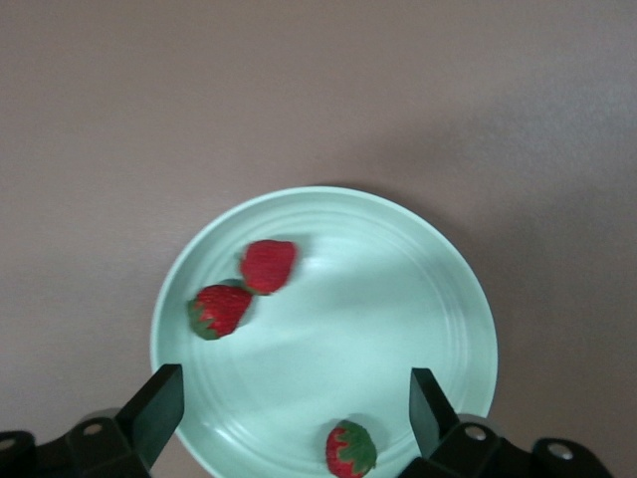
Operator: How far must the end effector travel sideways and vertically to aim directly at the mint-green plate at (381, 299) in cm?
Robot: Just 4.7 cm right and 2.2 cm up.
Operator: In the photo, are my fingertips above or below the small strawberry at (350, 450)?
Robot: In the photo, the fingertips are above the small strawberry at (350, 450).
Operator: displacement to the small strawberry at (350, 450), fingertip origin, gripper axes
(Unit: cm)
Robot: 2.7 cm right, 6.5 cm down and 5.5 cm forward, gripper frame.
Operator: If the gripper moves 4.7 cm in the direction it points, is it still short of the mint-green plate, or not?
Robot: Yes
